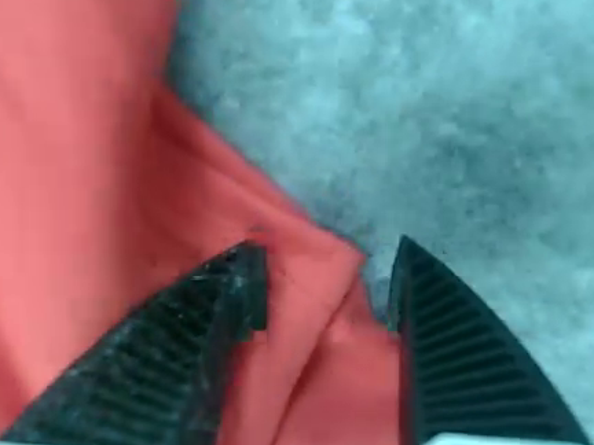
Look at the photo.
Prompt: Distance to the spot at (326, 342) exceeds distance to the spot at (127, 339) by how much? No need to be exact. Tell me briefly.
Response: Around 35 mm deeper.

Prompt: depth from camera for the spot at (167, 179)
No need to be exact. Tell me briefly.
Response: 115 mm from the camera.

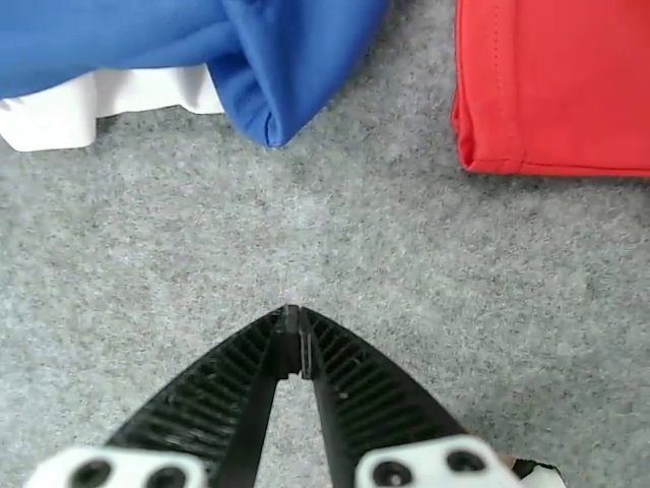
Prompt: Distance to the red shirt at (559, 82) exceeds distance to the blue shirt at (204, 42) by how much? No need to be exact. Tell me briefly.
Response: Around 29 mm deeper.

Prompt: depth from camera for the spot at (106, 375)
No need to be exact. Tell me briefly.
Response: 216 mm from the camera.

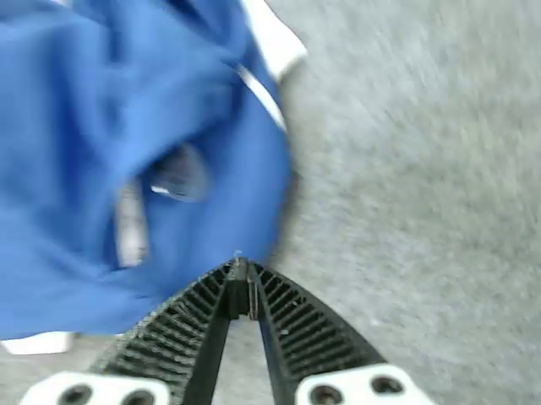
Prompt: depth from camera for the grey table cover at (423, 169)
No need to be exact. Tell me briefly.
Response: 206 mm from the camera.

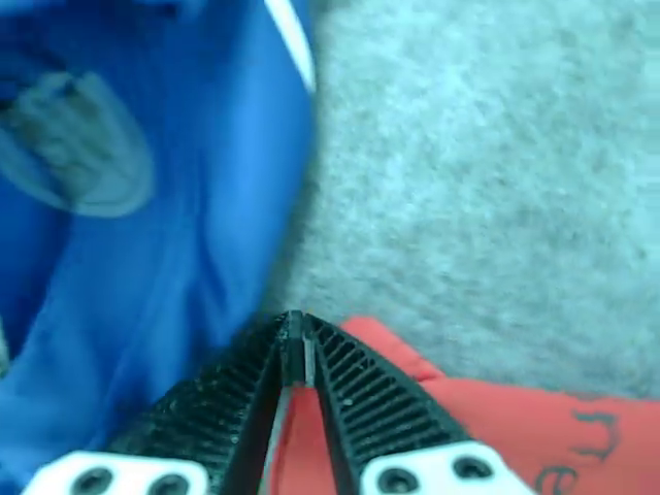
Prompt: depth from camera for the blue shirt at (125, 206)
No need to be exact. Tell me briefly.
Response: 95 mm from the camera.

